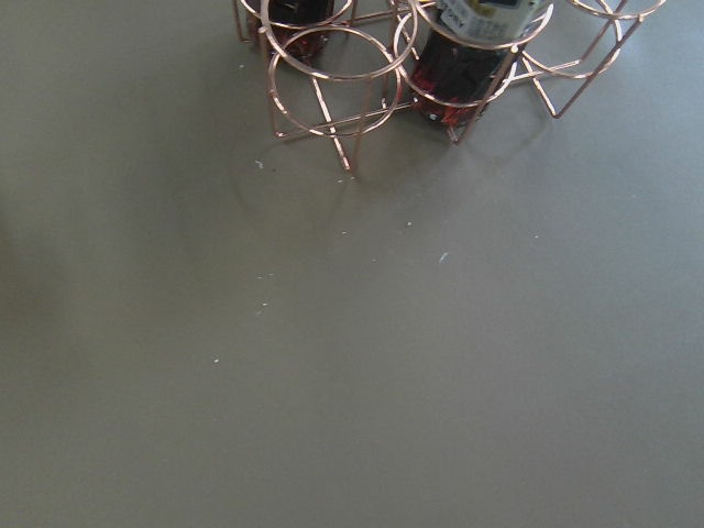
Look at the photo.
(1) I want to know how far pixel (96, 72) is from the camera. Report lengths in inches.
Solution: 15.4
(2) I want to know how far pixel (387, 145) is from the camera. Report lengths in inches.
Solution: 15.7
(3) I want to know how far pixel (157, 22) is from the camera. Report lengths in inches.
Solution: 16.1
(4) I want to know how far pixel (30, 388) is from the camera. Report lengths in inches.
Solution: 12.8
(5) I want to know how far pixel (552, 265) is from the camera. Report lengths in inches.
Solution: 15.1
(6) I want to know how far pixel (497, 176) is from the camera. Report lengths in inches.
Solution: 15.7
